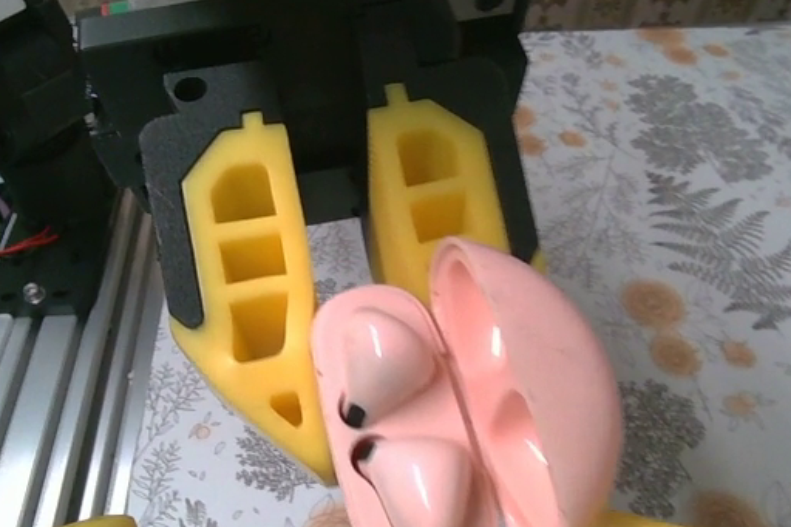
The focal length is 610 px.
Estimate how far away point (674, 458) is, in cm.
32.6
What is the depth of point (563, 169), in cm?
47.7
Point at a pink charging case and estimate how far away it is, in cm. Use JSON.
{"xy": [521, 390], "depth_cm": 7.7}
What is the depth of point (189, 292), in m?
0.103
